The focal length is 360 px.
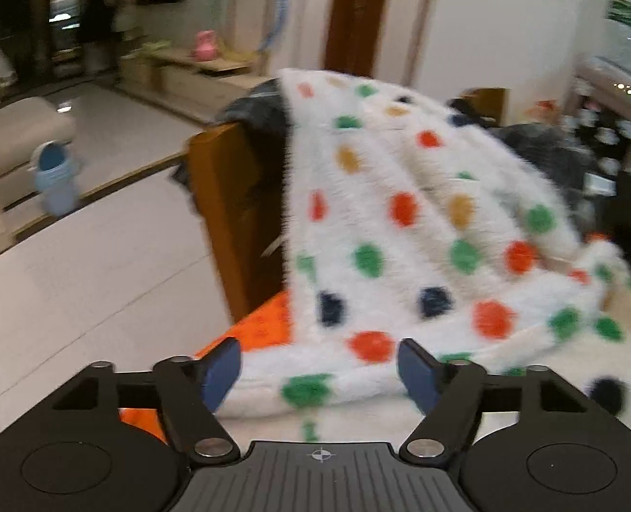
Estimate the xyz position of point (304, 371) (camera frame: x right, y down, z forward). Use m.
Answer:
(-0.008, 0.085, 0.256)

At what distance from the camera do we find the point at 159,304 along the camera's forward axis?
1.27 metres

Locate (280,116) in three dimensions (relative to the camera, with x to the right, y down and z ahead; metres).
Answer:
(-0.044, -0.174, 0.425)

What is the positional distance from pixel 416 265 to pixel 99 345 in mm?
1175

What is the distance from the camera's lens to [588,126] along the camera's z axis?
0.72m

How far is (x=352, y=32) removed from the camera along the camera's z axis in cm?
296.2

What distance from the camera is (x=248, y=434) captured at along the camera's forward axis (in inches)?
9.12

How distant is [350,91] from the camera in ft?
1.63

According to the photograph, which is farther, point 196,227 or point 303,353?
point 196,227

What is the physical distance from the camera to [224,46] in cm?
268.5

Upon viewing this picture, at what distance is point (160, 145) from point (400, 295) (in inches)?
91.65

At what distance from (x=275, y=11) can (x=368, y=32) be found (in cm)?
114.0

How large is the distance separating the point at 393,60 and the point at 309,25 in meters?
1.14

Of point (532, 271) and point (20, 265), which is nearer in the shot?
point (532, 271)

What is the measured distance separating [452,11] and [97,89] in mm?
3806

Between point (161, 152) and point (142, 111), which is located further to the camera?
point (142, 111)

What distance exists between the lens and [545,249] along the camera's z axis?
1.259 feet

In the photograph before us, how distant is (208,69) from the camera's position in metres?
2.52

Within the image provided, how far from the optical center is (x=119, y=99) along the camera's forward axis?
2.90 meters

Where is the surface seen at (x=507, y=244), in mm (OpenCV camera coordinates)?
(202, -12, 343)

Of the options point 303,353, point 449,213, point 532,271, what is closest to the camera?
point 303,353

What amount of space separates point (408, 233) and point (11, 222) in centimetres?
207.2

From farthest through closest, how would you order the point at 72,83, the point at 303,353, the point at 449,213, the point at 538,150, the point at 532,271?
the point at 72,83
the point at 538,150
the point at 449,213
the point at 532,271
the point at 303,353
